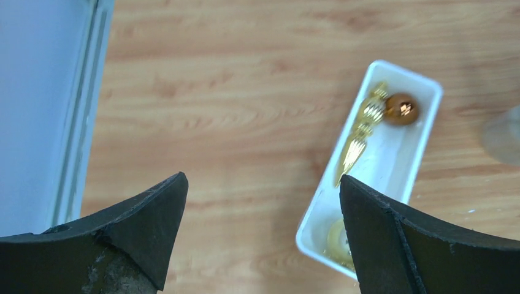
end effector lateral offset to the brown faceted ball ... Right by 18.7 cm.
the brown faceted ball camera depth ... 35.7 cm.
